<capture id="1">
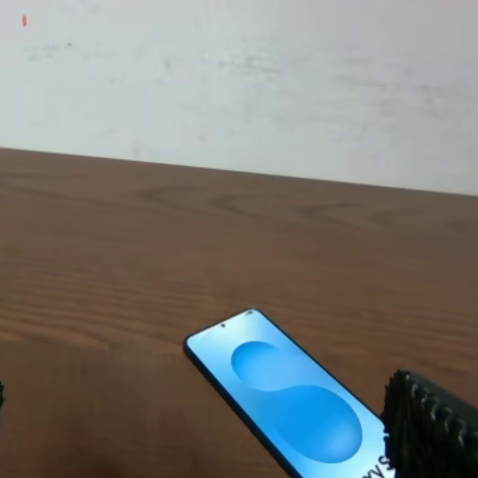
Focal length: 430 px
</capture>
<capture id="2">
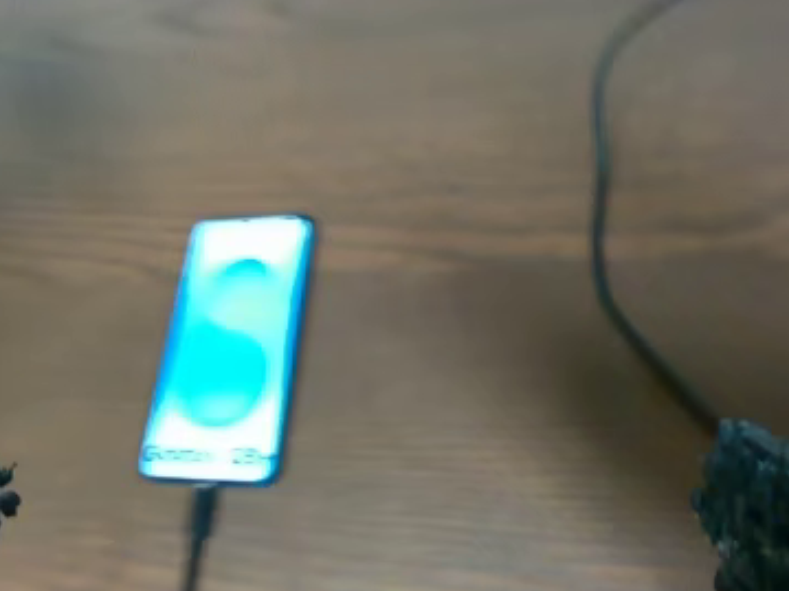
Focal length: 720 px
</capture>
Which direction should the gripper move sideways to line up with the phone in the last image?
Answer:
Left.
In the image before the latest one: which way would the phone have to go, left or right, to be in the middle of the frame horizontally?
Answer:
Left.
